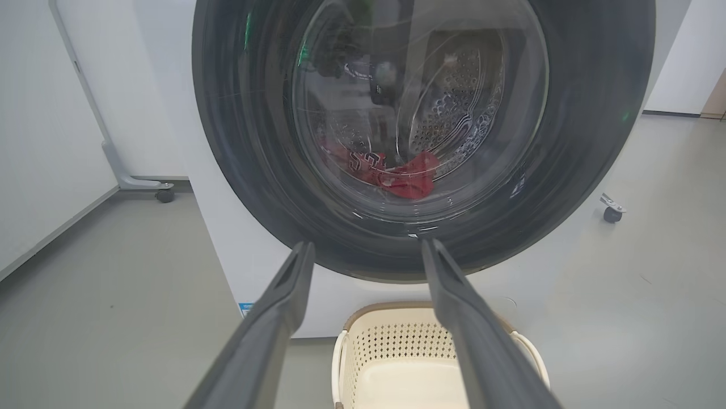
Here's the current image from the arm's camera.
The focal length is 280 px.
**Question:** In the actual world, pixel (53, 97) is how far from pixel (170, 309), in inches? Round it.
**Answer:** 27 inches

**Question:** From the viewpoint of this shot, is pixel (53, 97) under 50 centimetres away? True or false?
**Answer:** false

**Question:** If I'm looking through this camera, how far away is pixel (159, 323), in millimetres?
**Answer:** 583 millimetres

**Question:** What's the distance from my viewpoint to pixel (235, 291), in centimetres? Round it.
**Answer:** 45 centimetres

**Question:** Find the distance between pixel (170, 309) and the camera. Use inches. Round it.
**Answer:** 24 inches

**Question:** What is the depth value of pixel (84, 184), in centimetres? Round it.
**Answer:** 84 centimetres

